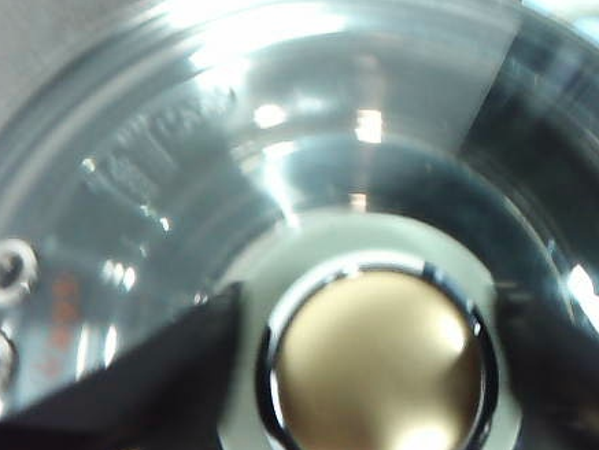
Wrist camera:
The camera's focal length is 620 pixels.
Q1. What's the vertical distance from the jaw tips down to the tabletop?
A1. 185 mm

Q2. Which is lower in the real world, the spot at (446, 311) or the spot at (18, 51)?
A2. the spot at (18, 51)

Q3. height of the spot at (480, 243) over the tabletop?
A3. 94 mm

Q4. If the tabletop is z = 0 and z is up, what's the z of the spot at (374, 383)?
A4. 199 mm

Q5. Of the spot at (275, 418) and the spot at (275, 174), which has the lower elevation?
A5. the spot at (275, 174)

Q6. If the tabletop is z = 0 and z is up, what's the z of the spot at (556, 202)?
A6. 107 mm

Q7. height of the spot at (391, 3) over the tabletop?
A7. 134 mm

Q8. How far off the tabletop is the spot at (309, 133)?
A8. 97 mm

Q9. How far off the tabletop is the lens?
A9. 320 mm

